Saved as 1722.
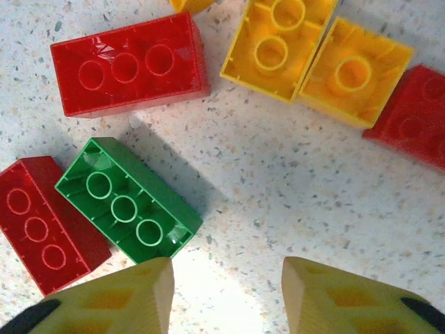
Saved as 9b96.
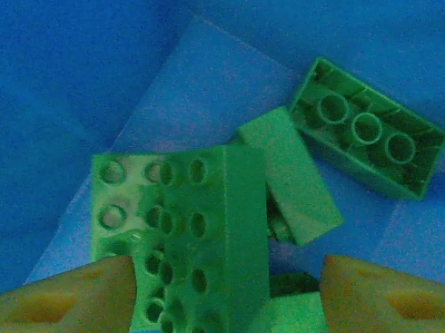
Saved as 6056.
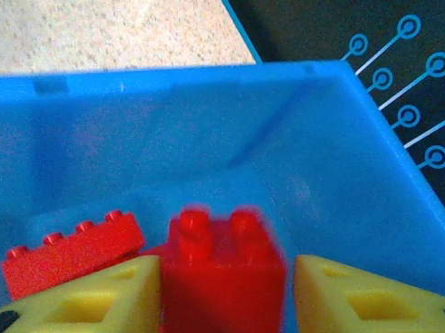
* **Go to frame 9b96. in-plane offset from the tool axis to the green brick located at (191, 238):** left: 1 cm, then up: 0 cm
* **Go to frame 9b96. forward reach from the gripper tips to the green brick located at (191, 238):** 1 cm
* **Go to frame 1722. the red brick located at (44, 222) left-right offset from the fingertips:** left: 9 cm
